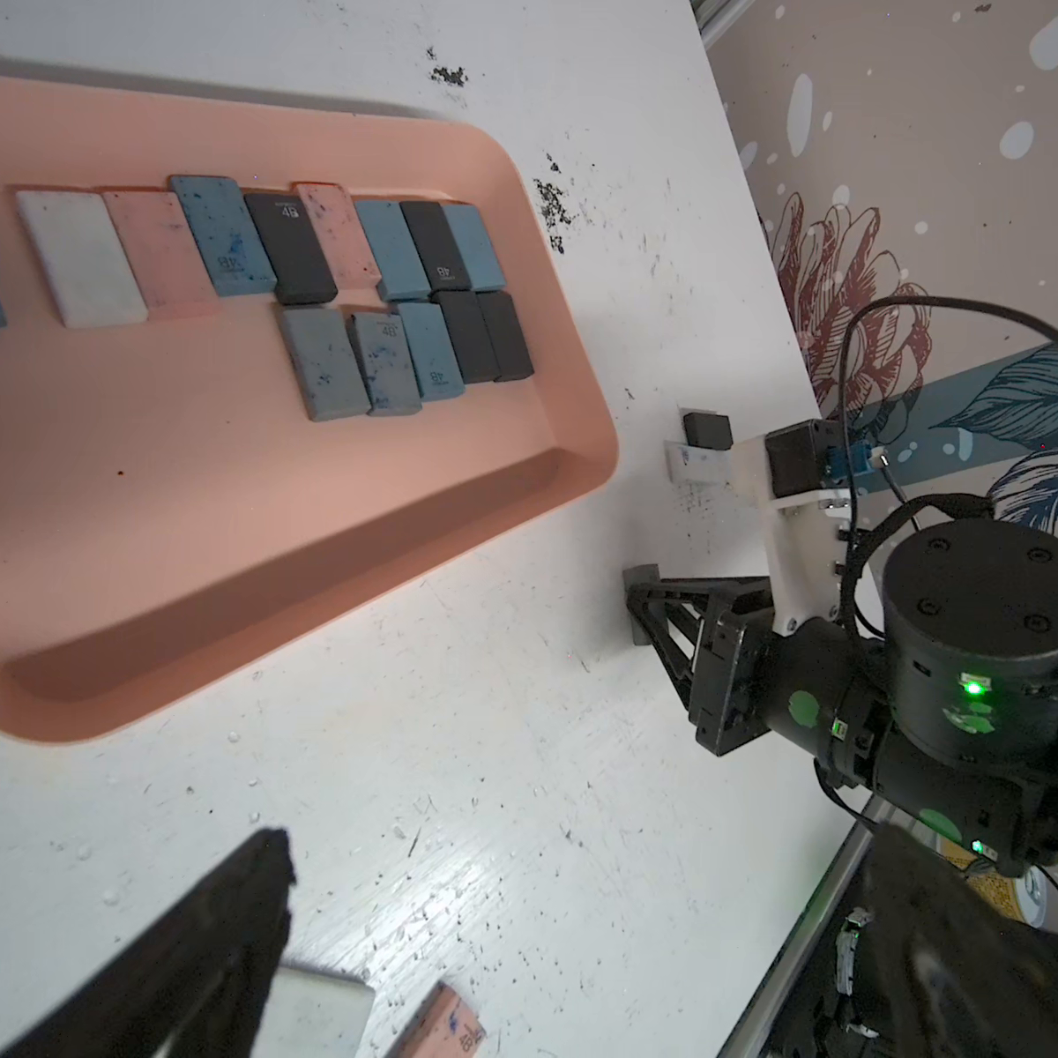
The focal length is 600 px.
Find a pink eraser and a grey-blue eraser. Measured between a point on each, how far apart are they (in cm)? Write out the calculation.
Pink eraser: at (147, 214), depth: about 22.7 cm
Grey-blue eraser: at (329, 376), depth: about 25.8 cm
Difference across the image: about 7.7 cm
Depth difference = 25.8 - 22.7 = 3.1 cm
Total distance = sqrt(difference across the image^2 + depth difference^2) = sqrt(7.7^2 + 3.1^2) = 8.3 cm
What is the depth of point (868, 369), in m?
0.610
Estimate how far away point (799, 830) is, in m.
0.438
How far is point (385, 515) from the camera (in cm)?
27.7
